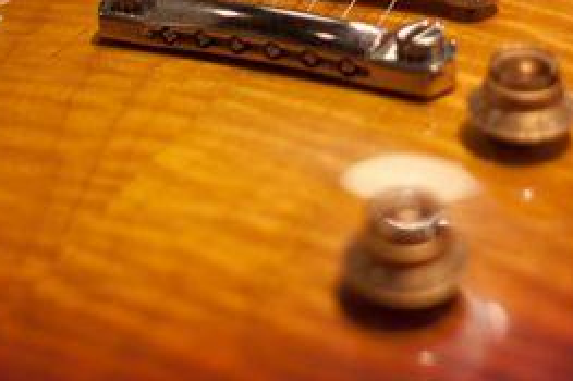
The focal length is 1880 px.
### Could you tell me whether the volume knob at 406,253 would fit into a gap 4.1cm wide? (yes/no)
yes

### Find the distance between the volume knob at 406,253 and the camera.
Roughly 40cm.

